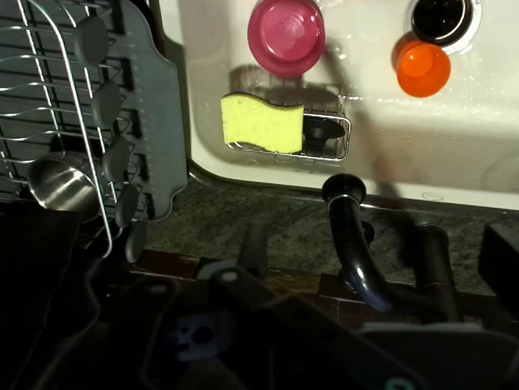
range the dark faucet near (344, 190) to the yellow sponge near (262, 123): 30 cm
the pink bowl depth estimate: 62 cm
width across the yellow sponge: 7 cm
the yellow sponge depth value: 56 cm
